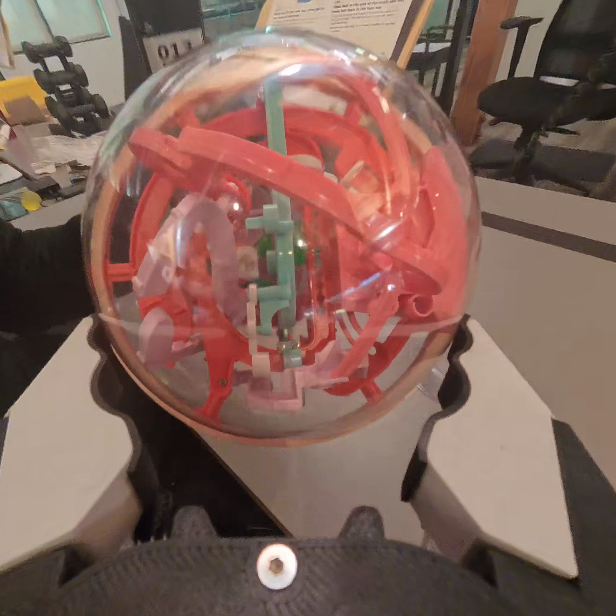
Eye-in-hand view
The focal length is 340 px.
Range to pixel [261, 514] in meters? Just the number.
0.284
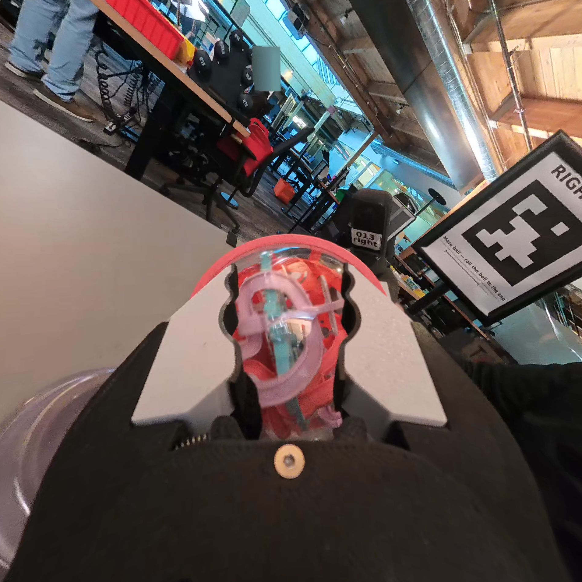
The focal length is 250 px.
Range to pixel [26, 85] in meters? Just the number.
1.603
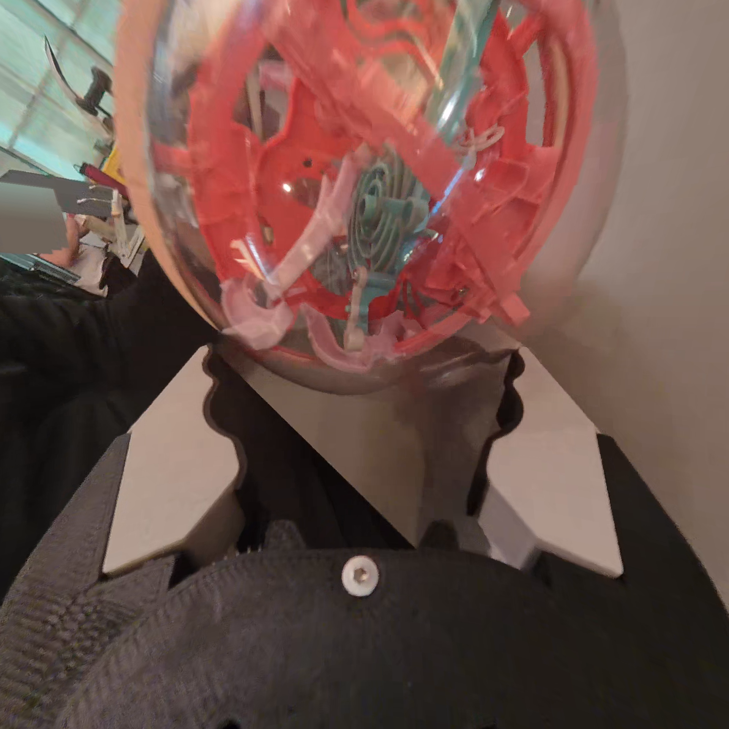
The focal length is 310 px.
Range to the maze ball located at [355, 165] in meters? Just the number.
0.076
